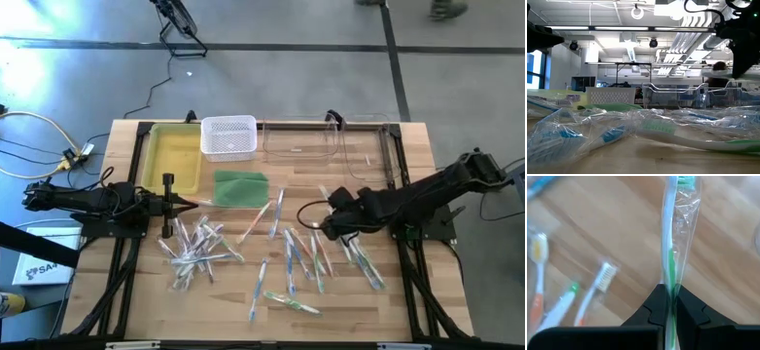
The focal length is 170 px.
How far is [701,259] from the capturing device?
0.678 feet

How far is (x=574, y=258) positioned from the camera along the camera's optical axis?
20.0 cm

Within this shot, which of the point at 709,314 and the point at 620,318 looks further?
the point at 620,318

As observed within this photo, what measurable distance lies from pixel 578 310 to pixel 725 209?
220 millimetres

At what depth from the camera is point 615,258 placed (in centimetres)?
20.2

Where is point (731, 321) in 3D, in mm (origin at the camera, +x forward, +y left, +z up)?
(62, -33, -22)

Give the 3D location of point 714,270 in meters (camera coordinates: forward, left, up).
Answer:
(0.206, -0.089, -0.010)

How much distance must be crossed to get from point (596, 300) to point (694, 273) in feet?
0.395

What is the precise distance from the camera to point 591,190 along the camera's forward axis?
0.686 ft

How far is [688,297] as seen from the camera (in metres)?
0.083

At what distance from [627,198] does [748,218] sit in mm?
162

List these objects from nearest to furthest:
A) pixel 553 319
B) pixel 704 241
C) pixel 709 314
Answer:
pixel 709 314
pixel 553 319
pixel 704 241

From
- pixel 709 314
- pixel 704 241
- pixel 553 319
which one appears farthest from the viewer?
pixel 704 241

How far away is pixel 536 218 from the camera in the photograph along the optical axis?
0.667 ft

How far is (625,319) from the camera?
0.645 ft

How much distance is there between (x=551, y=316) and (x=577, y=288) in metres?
0.039

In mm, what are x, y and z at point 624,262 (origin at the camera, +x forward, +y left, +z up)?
(203, 22, 1)

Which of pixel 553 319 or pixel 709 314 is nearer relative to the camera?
pixel 709 314

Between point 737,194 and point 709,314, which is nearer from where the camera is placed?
point 709,314

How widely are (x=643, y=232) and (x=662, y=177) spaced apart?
77 mm

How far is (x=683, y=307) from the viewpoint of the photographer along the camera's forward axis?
0.073 m

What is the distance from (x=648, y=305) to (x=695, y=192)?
190mm

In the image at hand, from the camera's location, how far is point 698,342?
2.23 inches
